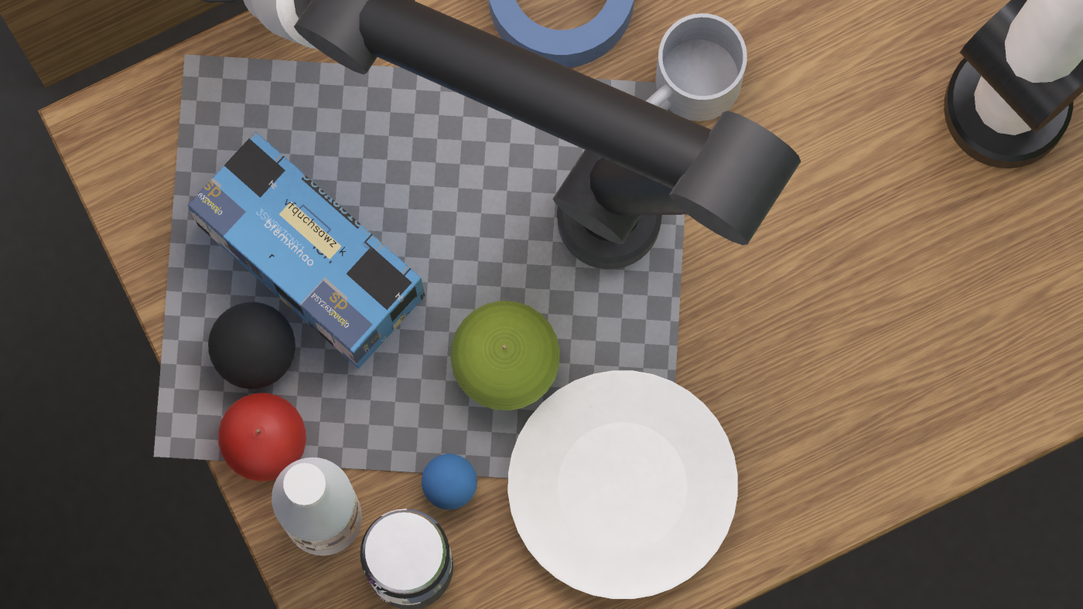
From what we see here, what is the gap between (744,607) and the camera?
390.7cm

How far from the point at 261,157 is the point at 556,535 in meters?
0.367

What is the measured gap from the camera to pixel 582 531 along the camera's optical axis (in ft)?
9.729

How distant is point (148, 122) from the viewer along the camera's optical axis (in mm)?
3023

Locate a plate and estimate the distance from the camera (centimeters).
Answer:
(623,484), 297.1 centimeters

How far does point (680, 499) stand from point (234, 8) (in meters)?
1.210

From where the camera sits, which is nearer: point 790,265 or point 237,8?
point 790,265

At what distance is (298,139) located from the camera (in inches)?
118.80

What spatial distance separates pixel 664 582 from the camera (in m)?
2.945

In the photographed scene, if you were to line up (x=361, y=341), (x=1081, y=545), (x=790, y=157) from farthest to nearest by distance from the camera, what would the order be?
(x=1081, y=545)
(x=361, y=341)
(x=790, y=157)

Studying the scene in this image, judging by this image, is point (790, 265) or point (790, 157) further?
point (790, 265)

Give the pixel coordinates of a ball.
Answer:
(449,481)

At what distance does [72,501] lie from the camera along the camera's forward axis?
3.925 metres

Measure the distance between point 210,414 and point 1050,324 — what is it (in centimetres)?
65.5

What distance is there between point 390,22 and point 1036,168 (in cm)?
59.2

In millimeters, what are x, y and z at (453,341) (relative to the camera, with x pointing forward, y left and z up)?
(2942, 67, -29)

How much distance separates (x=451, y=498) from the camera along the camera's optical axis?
2.936m

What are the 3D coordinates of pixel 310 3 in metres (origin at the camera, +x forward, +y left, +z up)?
(2.731, 0.163, 0.213)

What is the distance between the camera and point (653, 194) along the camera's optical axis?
268.5 centimetres
